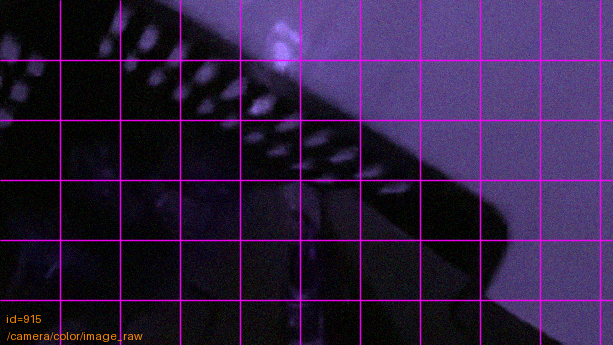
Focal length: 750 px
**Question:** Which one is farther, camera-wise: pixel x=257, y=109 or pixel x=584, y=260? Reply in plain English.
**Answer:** Pixel x=584, y=260 sits farther back.

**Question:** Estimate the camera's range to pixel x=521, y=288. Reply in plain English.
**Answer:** Maybe 226 millimeters.

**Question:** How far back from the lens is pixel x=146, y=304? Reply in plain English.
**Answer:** That's 192 millimeters.

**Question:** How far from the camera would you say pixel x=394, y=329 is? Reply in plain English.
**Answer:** Somewhere near 69 millimeters.

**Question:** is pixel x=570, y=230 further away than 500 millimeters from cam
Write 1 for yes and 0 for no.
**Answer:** 0

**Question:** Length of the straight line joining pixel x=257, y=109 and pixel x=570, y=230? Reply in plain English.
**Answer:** About 114 millimeters, straight-line.

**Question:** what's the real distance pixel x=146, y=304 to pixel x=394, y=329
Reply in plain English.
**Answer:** Roughly 134 millimeters in a straight line.

